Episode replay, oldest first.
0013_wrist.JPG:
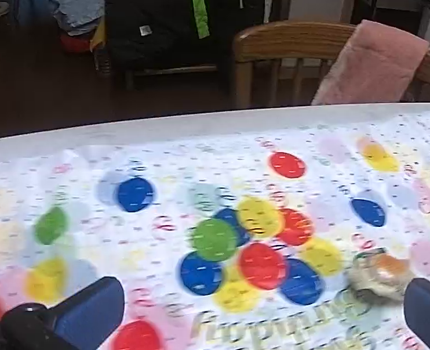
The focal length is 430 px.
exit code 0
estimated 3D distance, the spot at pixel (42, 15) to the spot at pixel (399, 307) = 324 cm.
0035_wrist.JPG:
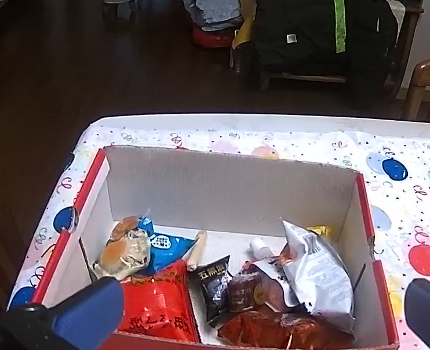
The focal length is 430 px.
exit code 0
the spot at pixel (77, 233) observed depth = 38 cm.
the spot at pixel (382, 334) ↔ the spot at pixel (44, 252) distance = 37 cm.
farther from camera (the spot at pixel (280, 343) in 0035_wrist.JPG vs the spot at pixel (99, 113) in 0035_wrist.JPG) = The spot at pixel (99, 113) in 0035_wrist.JPG.
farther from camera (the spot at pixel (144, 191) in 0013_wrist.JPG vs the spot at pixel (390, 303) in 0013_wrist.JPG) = The spot at pixel (144, 191) in 0013_wrist.JPG.
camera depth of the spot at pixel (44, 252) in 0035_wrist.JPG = 47 cm.
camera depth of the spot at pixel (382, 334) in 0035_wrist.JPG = 30 cm.
